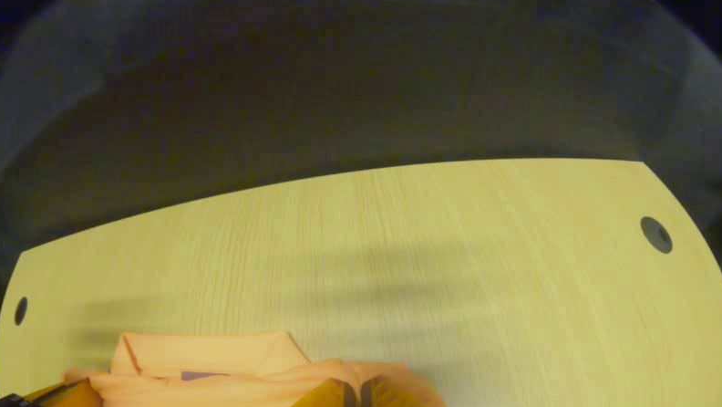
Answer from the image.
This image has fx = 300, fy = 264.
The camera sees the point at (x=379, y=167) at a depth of 17 inches.
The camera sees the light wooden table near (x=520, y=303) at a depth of 11 inches.
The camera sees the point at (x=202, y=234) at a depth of 16 inches.
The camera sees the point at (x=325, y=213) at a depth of 16 inches.
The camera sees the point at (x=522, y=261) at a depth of 13 inches.
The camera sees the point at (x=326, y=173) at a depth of 16 inches.
